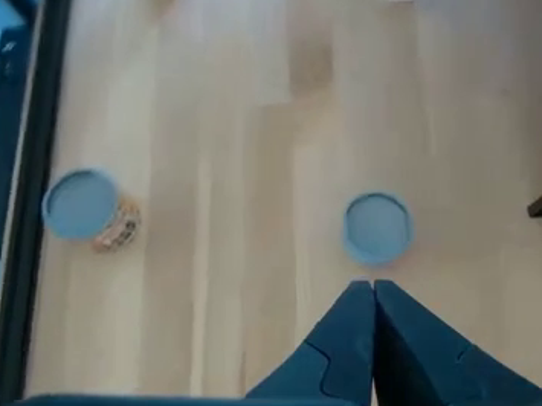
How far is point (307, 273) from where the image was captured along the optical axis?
46.1cm

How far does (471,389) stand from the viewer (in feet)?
0.19

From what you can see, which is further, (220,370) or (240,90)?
(240,90)

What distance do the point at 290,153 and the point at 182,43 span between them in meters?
0.18

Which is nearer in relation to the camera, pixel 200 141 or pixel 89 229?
pixel 89 229

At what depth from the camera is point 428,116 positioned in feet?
1.64

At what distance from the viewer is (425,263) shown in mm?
452

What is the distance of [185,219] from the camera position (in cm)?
49.1

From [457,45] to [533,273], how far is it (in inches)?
10.14

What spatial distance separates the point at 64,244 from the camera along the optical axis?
494 mm

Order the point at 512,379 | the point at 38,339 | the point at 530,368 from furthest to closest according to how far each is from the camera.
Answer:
the point at 38,339 > the point at 530,368 > the point at 512,379

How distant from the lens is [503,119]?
490mm

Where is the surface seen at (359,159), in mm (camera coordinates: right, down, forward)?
(90, -44, 492)

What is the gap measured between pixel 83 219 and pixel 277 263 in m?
0.17

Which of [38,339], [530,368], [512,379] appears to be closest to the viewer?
[512,379]

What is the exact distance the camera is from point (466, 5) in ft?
1.77

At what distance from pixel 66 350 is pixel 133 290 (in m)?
0.08

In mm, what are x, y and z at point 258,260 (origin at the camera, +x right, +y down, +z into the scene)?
(-10, 54, 470)

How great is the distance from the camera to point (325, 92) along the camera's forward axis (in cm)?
52.0

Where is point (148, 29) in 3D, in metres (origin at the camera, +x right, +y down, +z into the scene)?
(-0.133, -0.191, 0.566)

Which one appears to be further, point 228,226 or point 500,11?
point 500,11

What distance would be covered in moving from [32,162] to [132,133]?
98mm
